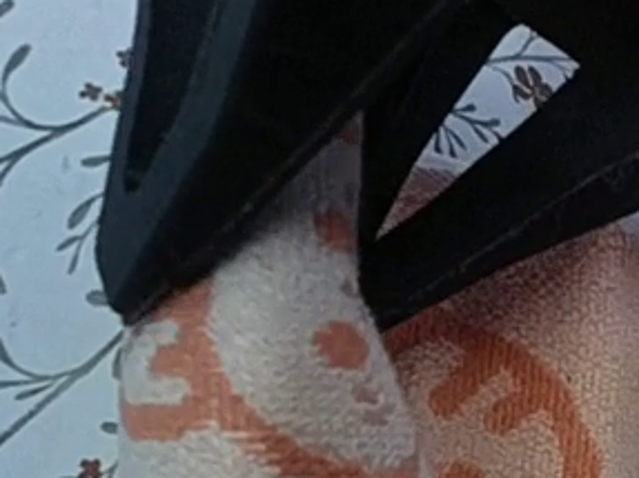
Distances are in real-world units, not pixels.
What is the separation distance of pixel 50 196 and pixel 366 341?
6.4 centimetres

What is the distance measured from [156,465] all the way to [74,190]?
60 mm

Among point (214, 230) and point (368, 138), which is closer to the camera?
point (214, 230)

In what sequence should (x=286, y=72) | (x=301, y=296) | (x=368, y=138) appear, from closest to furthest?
1. (x=286, y=72)
2. (x=301, y=296)
3. (x=368, y=138)

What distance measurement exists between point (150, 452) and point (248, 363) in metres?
0.016

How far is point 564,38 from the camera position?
9.6 cm

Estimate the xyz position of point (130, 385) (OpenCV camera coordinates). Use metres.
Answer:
(-0.023, 0.018, 0.091)

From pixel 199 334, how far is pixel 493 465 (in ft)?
0.207

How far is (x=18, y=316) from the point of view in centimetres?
11.5

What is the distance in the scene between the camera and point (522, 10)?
102 mm

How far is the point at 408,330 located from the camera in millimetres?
133

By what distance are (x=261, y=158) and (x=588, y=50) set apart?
1.87 inches

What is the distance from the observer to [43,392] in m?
0.113

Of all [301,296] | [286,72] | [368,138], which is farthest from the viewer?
[368,138]

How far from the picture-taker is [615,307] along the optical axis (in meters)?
0.130

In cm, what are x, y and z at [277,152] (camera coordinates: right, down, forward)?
(-0.4, -0.8, 7.3)

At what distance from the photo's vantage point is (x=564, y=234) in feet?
0.310

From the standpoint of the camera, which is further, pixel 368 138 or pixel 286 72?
pixel 368 138

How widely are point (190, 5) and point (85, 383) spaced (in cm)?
6.2

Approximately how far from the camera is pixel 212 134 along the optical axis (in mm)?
71

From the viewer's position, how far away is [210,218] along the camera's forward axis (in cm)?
8.0

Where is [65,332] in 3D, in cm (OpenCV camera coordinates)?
(-4.1, 1.5, 11.7)

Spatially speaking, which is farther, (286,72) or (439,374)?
(439,374)
